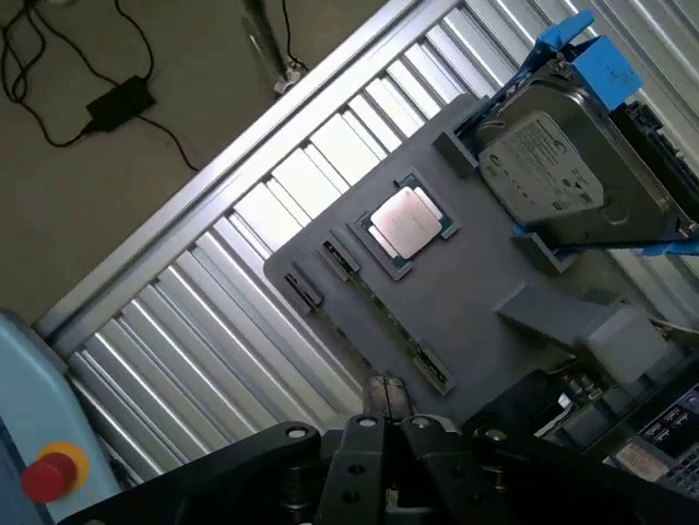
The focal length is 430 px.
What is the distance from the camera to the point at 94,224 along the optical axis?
1191mm

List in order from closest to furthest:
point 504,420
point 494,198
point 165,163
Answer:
point 504,420
point 494,198
point 165,163

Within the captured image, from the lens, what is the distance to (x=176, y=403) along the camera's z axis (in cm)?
34.2

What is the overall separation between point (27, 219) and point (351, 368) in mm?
1266

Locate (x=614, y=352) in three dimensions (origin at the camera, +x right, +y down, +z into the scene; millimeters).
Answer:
(120, 38, 192)

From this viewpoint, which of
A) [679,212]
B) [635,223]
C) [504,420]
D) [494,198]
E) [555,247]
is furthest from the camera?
[494,198]

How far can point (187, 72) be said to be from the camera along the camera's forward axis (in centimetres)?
116.5

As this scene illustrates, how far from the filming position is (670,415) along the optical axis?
0.32 meters

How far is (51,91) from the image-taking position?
3.865ft

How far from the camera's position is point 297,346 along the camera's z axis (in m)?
0.34

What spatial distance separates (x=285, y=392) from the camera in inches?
13.43

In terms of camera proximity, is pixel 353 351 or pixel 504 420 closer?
pixel 504 420

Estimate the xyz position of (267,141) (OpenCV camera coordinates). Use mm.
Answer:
(-64, -98, 335)

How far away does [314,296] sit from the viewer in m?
0.31

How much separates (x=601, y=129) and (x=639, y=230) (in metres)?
0.06

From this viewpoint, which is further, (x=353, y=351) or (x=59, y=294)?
(x=59, y=294)

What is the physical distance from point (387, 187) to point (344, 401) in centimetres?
17.1

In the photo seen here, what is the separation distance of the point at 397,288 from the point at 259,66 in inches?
41.06

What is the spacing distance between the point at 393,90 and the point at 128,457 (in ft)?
1.18

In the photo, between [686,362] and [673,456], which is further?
[686,362]

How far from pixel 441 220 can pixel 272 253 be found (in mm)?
132

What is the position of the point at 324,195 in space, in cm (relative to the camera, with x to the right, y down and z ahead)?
(-1.8, -5.6, 33.3)

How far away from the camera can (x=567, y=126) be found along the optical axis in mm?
196
